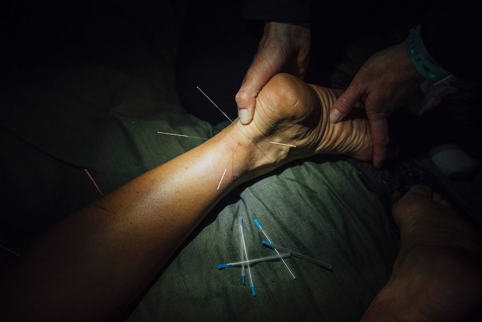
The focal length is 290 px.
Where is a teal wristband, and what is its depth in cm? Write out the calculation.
Pixel: (423, 60)
Edges: (408, 34), (438, 82)
Apparent size = √((438 − 408)² + (82 − 34)²) = 57 px
Physical size ≈ 6.8 cm
Depth = focal length × physical size / apparent size = 290 × 6.8 / 57 = 34.6 cm
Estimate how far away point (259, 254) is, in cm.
32.7
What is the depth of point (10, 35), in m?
0.441
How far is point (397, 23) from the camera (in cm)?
42.2
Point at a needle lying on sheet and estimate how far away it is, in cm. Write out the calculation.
Pixel: (246, 257)
Edges: (240, 217), (254, 295)
Apparent size = √((254 − 240)² + (295 − 217)²) = 79 px
Physical size ≈ 8.3 cm
Depth = focal length × physical size / apparent size = 290 × 8.3 / 79 = 30.5 cm
